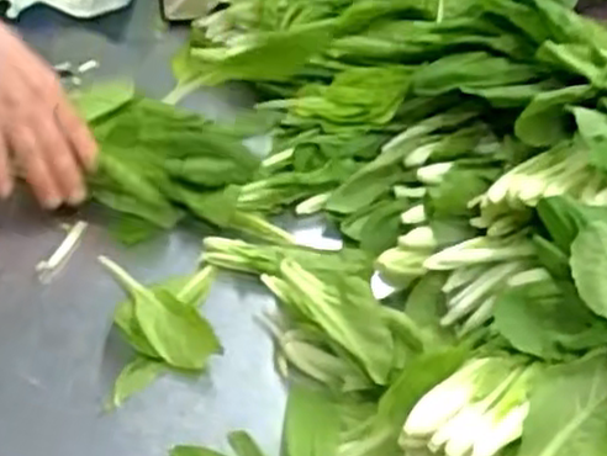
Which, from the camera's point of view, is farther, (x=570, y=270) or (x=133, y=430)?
(x=133, y=430)

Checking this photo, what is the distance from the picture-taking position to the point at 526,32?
2.365 feet

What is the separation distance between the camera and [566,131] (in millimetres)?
647

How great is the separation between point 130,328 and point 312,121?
264 millimetres

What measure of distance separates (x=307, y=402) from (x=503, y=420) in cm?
18.4

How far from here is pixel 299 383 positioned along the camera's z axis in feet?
2.124

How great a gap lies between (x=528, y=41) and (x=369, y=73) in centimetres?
14.8

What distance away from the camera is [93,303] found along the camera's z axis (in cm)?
68.2

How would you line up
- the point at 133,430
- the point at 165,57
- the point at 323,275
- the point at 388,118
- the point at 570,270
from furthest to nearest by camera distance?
the point at 165,57 > the point at 388,118 > the point at 323,275 > the point at 133,430 > the point at 570,270

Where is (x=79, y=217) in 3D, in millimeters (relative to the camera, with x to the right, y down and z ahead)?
(-178, -9, 730)

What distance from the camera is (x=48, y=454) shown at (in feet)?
1.950

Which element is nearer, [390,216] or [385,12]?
[390,216]

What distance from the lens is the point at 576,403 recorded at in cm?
48.7

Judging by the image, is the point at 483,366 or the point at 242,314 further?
the point at 242,314

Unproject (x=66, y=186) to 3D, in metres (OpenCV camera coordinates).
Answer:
(-0.190, -0.033, 0.735)

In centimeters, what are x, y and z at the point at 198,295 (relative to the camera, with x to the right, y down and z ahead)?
(-7.9, 5.0, 69.1)

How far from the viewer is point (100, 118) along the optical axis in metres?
0.769

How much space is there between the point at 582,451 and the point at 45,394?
353mm

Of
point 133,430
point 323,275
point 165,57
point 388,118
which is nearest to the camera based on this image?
point 133,430

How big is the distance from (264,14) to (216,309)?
1.029 feet

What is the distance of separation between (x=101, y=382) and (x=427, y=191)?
0.276 meters

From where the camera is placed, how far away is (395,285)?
69.5 centimetres

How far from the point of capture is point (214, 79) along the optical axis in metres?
0.831
